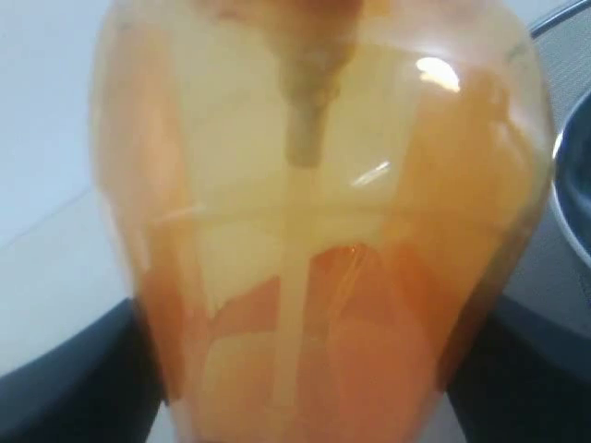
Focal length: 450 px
Give me the range from the camera to the surface at (585, 176).
(1) 7.3 inches (2) 4.9 inches
1
